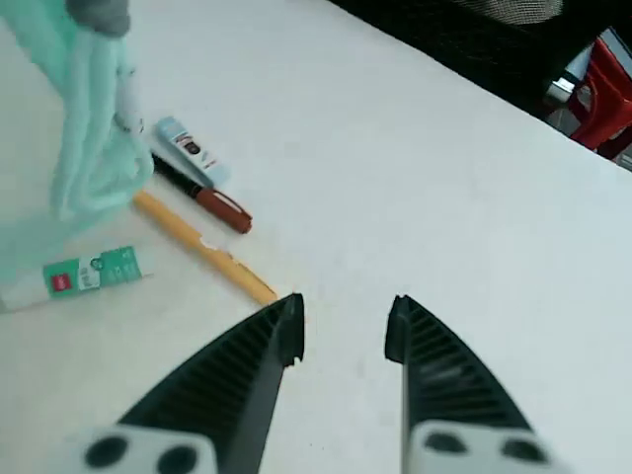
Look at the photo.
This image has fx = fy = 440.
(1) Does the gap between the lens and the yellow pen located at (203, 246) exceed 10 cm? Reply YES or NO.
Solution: YES
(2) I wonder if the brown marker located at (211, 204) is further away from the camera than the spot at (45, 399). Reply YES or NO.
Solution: YES
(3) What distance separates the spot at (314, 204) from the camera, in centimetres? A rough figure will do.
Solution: Maybe 33 cm.
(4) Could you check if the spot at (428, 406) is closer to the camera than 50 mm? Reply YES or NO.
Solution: NO
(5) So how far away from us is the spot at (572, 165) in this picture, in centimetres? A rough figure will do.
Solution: Looks like 41 cm.
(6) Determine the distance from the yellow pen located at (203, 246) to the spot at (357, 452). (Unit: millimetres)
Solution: It comes to 160 mm.
